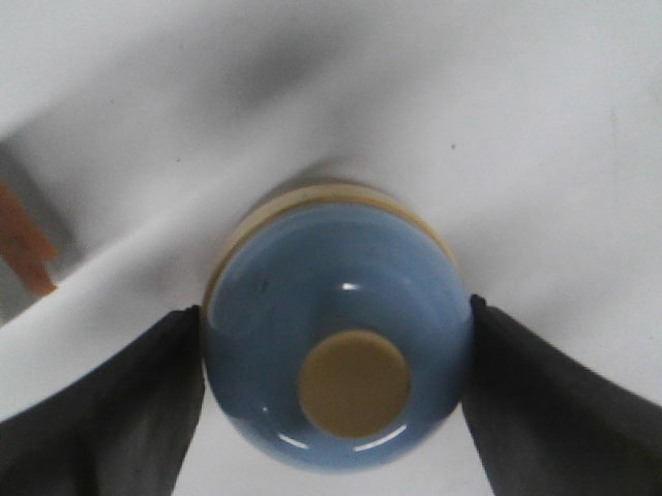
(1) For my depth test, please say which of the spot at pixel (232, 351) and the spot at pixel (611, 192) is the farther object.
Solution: the spot at pixel (611, 192)
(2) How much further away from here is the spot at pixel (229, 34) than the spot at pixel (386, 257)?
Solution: 1.5 in
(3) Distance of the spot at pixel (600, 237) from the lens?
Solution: 6.2 in
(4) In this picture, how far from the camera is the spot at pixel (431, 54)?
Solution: 5.7 in
